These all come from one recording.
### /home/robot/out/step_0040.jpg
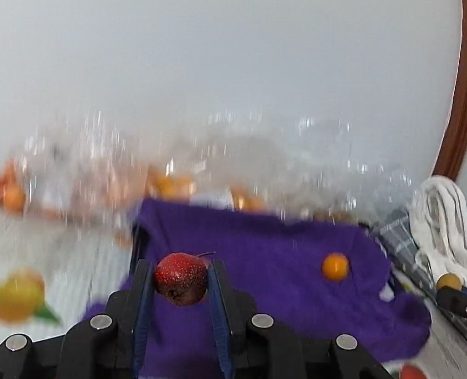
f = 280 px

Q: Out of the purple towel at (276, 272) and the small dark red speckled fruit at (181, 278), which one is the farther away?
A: The purple towel.
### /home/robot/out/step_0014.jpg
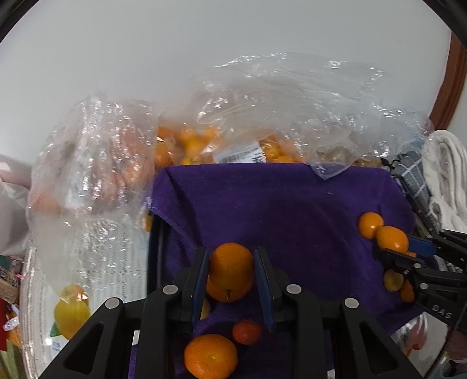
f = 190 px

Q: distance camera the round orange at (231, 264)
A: 0.111 metres.
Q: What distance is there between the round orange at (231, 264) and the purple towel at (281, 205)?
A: 0.122 metres.
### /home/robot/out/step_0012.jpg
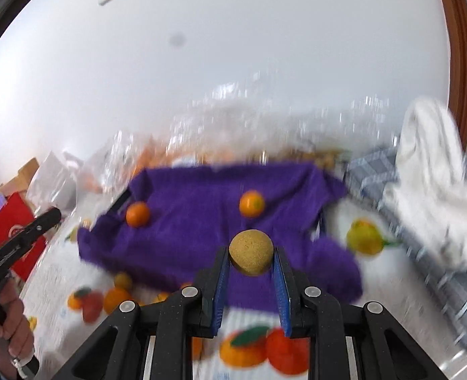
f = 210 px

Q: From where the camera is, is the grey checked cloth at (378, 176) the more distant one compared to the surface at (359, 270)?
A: Yep.
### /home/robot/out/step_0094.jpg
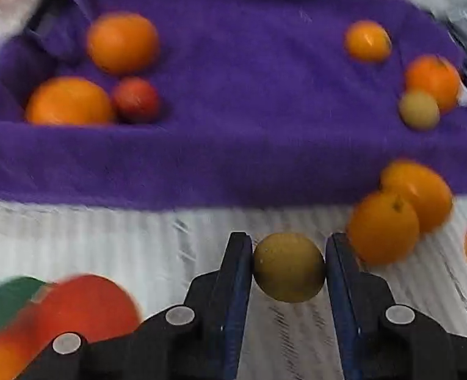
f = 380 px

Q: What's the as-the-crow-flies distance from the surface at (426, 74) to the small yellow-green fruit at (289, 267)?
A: 0.187 metres.
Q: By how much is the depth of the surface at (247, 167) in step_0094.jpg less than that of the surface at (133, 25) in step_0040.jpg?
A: 0.174 metres.
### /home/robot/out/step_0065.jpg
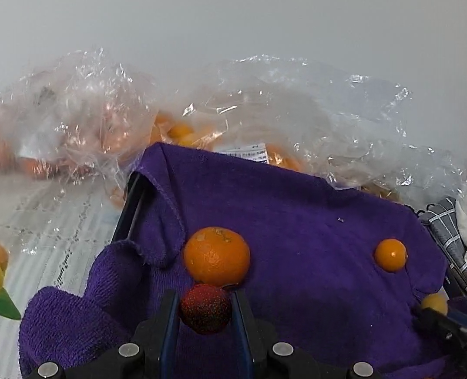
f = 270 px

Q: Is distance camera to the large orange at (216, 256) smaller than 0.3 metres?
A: Yep.
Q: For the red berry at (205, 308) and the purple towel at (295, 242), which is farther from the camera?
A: The purple towel.
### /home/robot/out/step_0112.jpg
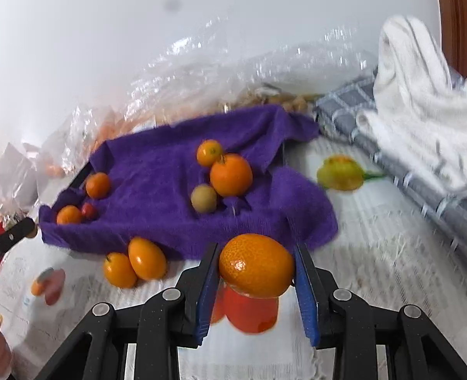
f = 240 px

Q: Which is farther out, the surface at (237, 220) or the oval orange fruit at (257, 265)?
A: The surface at (237, 220).
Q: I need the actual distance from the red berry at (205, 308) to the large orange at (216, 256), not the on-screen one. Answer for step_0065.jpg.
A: 0.047 metres.
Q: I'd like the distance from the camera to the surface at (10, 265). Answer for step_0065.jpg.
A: 0.126 metres.
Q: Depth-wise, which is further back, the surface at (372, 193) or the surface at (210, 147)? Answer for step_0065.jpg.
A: The surface at (372, 193).
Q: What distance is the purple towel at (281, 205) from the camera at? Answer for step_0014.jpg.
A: 0.216 metres.
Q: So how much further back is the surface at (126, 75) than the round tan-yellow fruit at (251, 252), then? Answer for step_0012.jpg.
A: 0.279 metres.
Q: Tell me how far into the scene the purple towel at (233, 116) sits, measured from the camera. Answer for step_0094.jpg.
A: 0.200 metres.
